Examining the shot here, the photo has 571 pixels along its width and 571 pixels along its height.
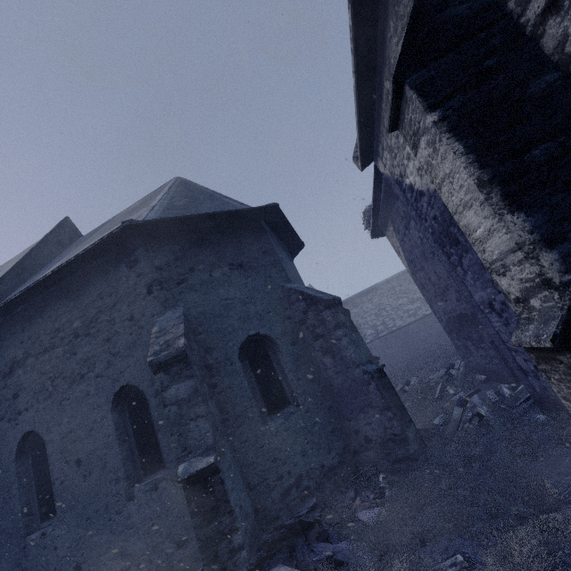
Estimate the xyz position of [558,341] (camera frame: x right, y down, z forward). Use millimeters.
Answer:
(1894, 386, 1978)

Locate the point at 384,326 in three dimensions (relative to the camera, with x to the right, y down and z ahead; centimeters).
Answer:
(1076, 439, 3088)

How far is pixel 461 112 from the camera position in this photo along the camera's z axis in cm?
242

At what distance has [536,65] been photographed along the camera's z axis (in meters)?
2.33

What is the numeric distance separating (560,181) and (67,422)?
914cm

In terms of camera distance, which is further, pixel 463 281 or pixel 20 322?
pixel 20 322

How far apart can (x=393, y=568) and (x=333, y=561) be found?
758 millimetres

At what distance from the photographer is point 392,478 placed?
567 cm

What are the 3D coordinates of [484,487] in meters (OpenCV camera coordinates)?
(2.85, 2.89, 4.09)

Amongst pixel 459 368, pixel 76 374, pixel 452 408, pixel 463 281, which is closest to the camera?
pixel 463 281

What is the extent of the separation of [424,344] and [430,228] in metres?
26.2

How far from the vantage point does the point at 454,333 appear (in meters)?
10.6

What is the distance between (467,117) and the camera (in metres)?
2.40

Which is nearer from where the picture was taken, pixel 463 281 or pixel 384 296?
pixel 463 281

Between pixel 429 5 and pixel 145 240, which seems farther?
pixel 145 240

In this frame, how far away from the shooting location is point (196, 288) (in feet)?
22.6

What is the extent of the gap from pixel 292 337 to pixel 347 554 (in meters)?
4.09

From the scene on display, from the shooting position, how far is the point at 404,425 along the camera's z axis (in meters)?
5.97

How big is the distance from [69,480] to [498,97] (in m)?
9.48

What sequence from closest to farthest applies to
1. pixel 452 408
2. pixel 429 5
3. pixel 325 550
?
pixel 429 5
pixel 325 550
pixel 452 408

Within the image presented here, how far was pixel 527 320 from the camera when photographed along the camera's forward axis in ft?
7.94

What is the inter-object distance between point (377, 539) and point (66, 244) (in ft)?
49.4

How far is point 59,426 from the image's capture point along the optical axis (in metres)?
6.54
